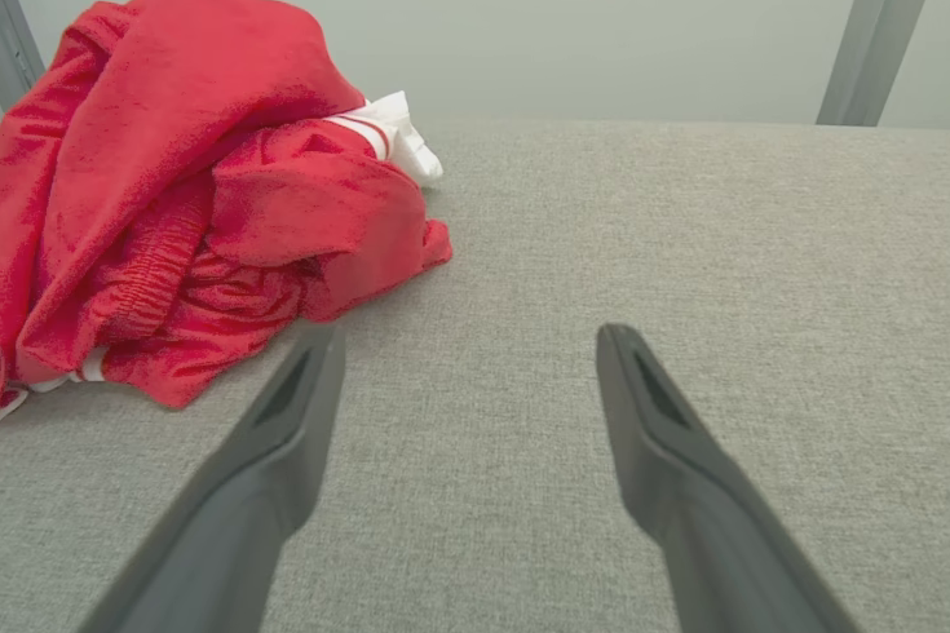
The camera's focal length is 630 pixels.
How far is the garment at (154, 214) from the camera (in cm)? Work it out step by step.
Actual size ≈ 15.5 cm
Endpoints: (59, 42), (236, 363)
Apparent size = √((236 - 59)² + (363 - 42)²) = 367 px
Distance = focal length × actual size / apparent size = 630 × 15.5 / 367 = 26.6 cm
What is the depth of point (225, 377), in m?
0.271
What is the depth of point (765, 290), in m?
0.292
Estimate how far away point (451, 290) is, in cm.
30.5
